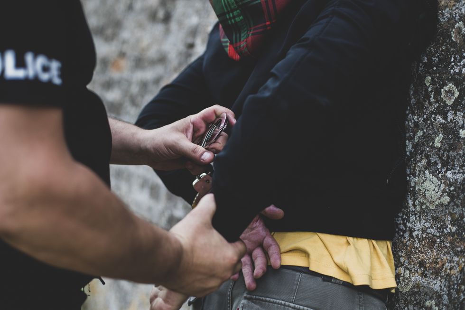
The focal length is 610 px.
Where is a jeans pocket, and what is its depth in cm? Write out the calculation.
Location: (267, 304)
Edges: (241, 301), (313, 309)
Size in pixels = sqrt((313 - 241)^2 + (309 - 301)^2) = 72 px
Actual size ≈ 14.1 cm
Distance from the camera = focal length * actual size / size in pixels = 610 * 14.1 / 72 = 119.5 cm
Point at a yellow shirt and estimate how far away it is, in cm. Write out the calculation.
Location: (340, 257)
Edges: (274, 238), (393, 269)
Size in pixels = sqrt((393 - 274)^2 + (269 - 238)^2) = 123 px
Actual size ≈ 23.8 cm
Distance from the camera = focal length * actual size / size in pixels = 610 * 23.8 / 123 = 118.0 cm
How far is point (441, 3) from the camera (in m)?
1.305
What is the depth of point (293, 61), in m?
1.093
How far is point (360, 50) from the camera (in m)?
1.087
